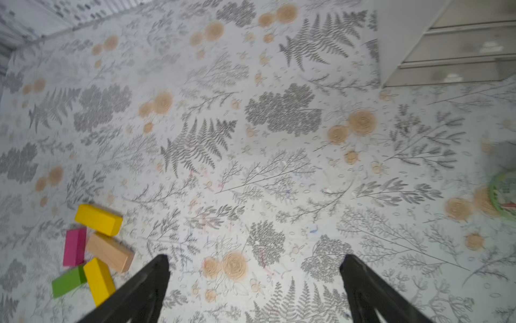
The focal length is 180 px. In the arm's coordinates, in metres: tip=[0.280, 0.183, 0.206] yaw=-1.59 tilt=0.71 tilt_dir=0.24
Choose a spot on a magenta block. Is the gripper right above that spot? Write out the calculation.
Magenta block: at (76, 236)
Spot straight below the gripper: (283, 225)
Error right in the picture ≈ -0.384 m
Error up in the picture ≈ -0.028 m
Picture right, in the arm's axes = (cos(yaw), sin(yaw)) = (cos(-1.59), sin(-1.59)) = (-0.019, -1.000)
Picture up, in the arm's axes = (-sin(yaw), cos(yaw)) = (1.000, -0.019)
Move = error right · picture right + error up · picture up = -0.384 · (-0.019, -1.000) + (-0.028) · (1.000, -0.019) = (-0.021, 0.385) m
Target = tip + move = (0.280, 0.183) + (-0.021, 0.385) = (0.259, 0.568) m
Length of the move = √((-0.021)² + 0.385²) = 0.386 m
Lined up (within 0.02 m)? 0.386 ≥ 0.02, so no
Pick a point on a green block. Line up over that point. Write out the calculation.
Green block: at (72, 278)
Spot straight below the gripper: (283, 225)
Error right in the picture ≈ -0.376 m
Error up in the picture ≈ -0.095 m
Picture right, in the arm's axes = (cos(yaw), sin(yaw)) = (cos(-1.59), sin(-1.59)) = (-0.019, -1.000)
Picture up, in the arm's axes = (-sin(yaw), cos(yaw)) = (1.000, -0.019)
Move = error right · picture right + error up · picture up = -0.376 · (-0.019, -1.000) + (-0.095) · (1.000, -0.019) = (-0.088, 0.378) m
Target = tip + move = (0.280, 0.183) + (-0.088, 0.378) = (0.192, 0.561) m
Length of the move = √((-0.088)² + 0.378²) = 0.388 m
Lined up before the move (within 0.02 m)? 0.388 ≥ 0.02, so no
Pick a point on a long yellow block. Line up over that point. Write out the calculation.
Long yellow block: at (97, 219)
Spot straight below the gripper: (283, 225)
Error right in the picture ≈ -0.339 m
Error up in the picture ≈ 0.001 m
Picture right, in the arm's axes = (cos(yaw), sin(yaw)) = (cos(-1.59), sin(-1.59)) = (-0.019, -1.000)
Picture up, in the arm's axes = (-sin(yaw), cos(yaw)) = (1.000, -0.019)
Move = error right · picture right + error up · picture up = -0.339 · (-0.019, -1.000) + 0.001 · (1.000, -0.019) = (0.007, 0.339) m
Target = tip + move = (0.280, 0.183) + (0.007, 0.339) = (0.287, 0.522) m
Length of the move = √(0.007² + 0.339²) = 0.339 m
Lined up before the move (within 0.02 m)? 0.339 ≥ 0.02, so no
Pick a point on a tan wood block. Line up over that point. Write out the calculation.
Tan wood block: at (103, 246)
Spot straight below the gripper: (283, 225)
Error right in the picture ≈ -0.319 m
Error up in the picture ≈ -0.041 m
Picture right, in the arm's axes = (cos(yaw), sin(yaw)) = (cos(-1.59), sin(-1.59)) = (-0.019, -1.000)
Picture up, in the arm's axes = (-sin(yaw), cos(yaw)) = (1.000, -0.019)
Move = error right · picture right + error up · picture up = -0.319 · (-0.019, -1.000) + (-0.041) · (1.000, -0.019) = (-0.035, 0.320) m
Target = tip + move = (0.280, 0.183) + (-0.035, 0.320) = (0.245, 0.503) m
Length of the move = √((-0.035)² + 0.320²) = 0.322 m
Lined up before the move (within 0.02 m)? 0.322 ≥ 0.02, so no
